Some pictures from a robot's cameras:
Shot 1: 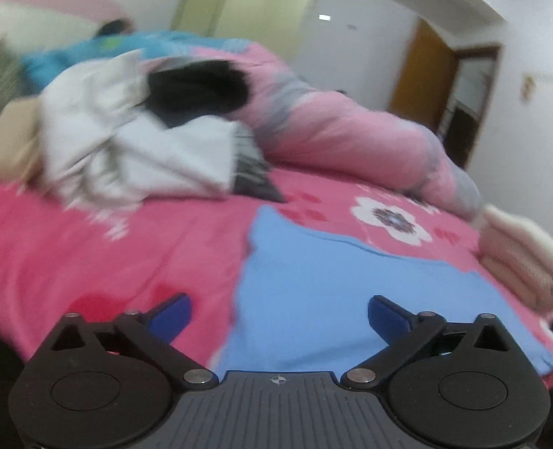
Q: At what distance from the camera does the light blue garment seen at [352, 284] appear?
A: Maybe 315 mm.
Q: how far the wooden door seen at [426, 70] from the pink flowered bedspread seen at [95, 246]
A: That's roughly 2857 mm.
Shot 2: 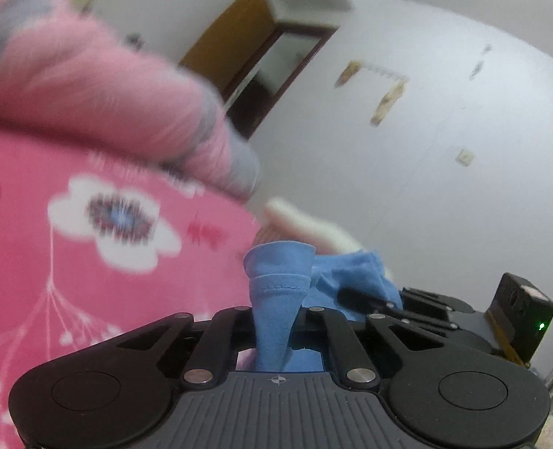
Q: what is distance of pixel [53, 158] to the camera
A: 359 mm.
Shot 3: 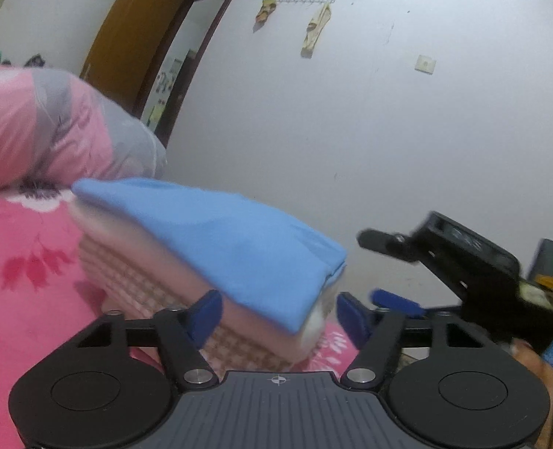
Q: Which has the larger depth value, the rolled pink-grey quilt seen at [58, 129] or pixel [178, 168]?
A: Pixel [178, 168], by depth.
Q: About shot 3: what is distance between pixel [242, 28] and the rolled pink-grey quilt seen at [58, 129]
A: ~1449 mm
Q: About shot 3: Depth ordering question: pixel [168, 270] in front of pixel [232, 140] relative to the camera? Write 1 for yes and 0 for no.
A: 1
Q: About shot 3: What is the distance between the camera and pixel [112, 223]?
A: It's roughly 219 mm from the lens.
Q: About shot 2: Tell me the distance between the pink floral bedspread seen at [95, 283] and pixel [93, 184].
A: It's about 235 mm.
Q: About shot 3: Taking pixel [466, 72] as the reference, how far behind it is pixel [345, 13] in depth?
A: 261 mm, approximately.
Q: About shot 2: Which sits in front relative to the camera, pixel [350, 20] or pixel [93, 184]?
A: Pixel [93, 184].
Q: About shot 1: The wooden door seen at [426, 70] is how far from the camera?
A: I'd say 2058 mm.
